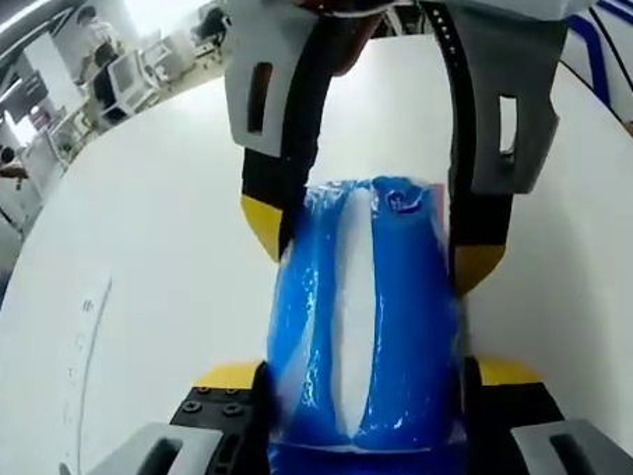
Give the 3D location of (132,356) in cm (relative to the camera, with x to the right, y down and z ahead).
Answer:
(-15.7, 9.7, 19.7)

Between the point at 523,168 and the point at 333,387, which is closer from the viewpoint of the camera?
the point at 523,168

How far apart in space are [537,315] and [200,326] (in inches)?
8.57

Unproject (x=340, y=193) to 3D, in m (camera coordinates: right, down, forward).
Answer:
(0.011, -0.021, 0.141)

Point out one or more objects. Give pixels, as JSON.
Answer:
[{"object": "white table", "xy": [111, 331]}]

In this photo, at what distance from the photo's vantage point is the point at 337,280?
0.12m

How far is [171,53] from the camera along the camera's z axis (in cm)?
342.8

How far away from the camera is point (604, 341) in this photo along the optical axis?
0.10 m

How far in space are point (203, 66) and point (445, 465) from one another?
464.4cm

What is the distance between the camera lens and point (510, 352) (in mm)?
125

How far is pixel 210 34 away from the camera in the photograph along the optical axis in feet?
11.31

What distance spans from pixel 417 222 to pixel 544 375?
0.362 feet

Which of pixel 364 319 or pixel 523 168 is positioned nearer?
pixel 523 168

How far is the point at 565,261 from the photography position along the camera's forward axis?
5.44 inches

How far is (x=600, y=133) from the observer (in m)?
0.18

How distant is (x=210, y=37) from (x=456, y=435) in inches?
190.71

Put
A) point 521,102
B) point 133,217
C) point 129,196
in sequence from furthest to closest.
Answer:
point 129,196 > point 133,217 > point 521,102

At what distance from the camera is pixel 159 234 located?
27.0 cm
